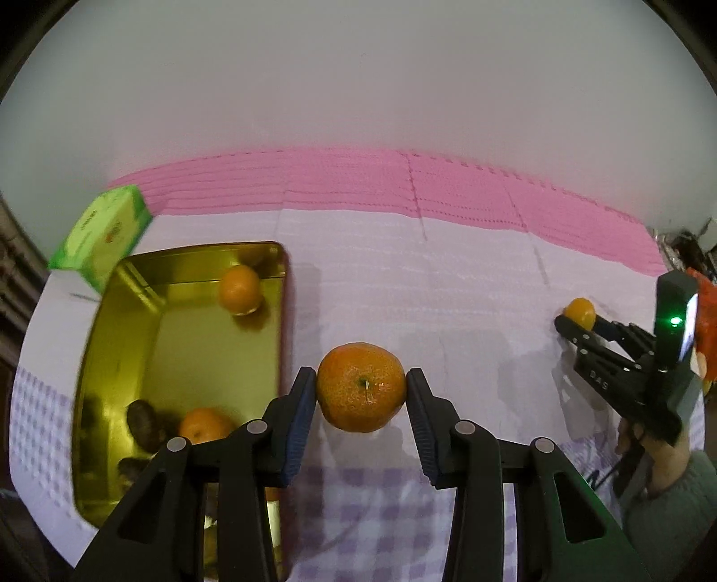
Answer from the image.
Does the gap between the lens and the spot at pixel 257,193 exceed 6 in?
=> Yes.
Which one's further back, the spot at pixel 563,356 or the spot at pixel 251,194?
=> The spot at pixel 251,194.
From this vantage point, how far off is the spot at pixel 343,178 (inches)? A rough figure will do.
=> 12 in.
